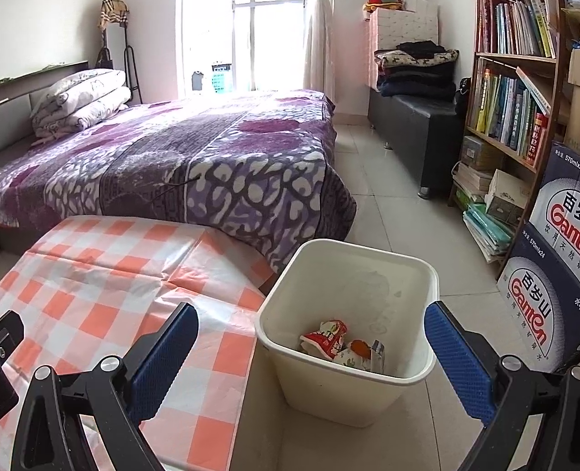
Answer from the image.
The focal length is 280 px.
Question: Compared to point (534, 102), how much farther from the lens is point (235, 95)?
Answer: 1.106 m more distance.

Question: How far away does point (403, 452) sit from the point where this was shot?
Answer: It's about 0.360 m away.

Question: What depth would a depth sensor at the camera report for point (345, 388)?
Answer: 0.306 m from the camera.

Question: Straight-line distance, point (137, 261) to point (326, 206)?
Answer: It comes to 0.366 m.

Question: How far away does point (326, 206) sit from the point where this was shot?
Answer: Maybe 0.547 m.

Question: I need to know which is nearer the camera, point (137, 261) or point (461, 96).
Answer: Looks like point (137, 261).

